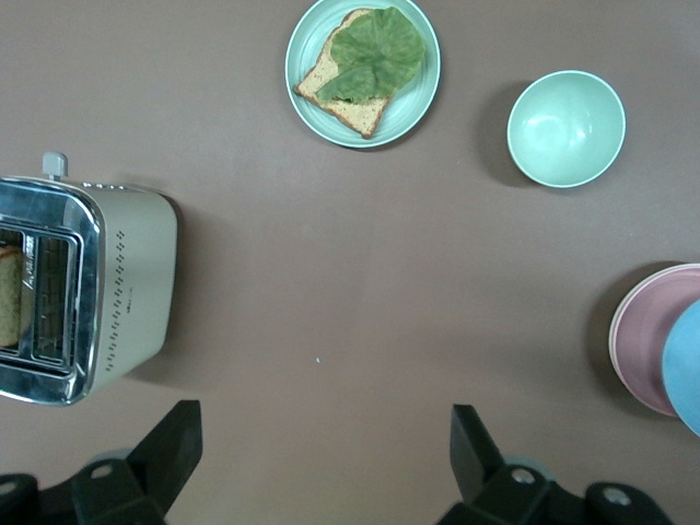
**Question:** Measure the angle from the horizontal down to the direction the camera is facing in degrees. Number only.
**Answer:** 81

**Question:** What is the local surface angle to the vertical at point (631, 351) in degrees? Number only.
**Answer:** 80

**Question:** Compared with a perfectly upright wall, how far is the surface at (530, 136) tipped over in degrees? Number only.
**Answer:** 75

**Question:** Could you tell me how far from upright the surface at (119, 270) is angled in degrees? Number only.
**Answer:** 2

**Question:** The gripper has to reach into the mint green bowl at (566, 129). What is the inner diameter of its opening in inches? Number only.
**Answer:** 5

